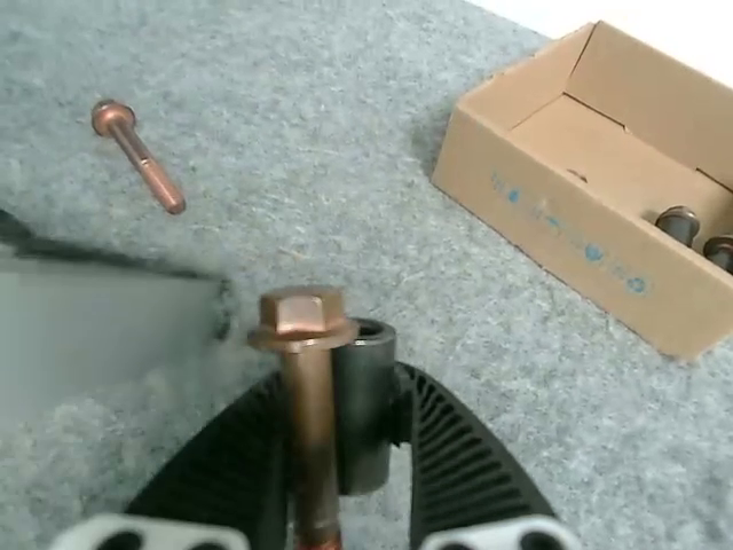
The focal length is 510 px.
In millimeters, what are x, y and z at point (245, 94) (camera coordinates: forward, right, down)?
(304, -79, -106)

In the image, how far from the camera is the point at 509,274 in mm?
251

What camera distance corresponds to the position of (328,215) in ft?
0.837

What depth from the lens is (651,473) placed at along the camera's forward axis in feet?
0.656

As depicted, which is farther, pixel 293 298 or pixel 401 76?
pixel 401 76

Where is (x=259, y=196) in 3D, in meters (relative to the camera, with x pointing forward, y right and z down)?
(0.255, -0.060, -0.039)

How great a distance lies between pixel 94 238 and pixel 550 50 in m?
0.257

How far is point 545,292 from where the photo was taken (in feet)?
0.814

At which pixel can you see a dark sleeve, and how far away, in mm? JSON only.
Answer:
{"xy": [367, 384], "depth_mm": 110}

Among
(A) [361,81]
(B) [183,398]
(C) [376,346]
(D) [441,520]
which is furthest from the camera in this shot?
(A) [361,81]

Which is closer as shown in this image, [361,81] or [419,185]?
[419,185]

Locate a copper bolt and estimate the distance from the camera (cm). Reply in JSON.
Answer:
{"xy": [302, 345], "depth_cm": 8.8}

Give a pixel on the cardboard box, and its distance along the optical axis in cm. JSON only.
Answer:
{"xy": [567, 235], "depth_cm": 23.8}

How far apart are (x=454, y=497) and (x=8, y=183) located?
0.248 m

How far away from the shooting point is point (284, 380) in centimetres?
9.6

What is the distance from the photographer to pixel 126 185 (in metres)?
0.246

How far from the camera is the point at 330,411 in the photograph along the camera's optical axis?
0.322 ft

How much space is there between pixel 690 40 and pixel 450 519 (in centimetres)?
41.9

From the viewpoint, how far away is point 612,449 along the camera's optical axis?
0.668ft

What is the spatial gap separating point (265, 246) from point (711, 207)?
0.858 feet
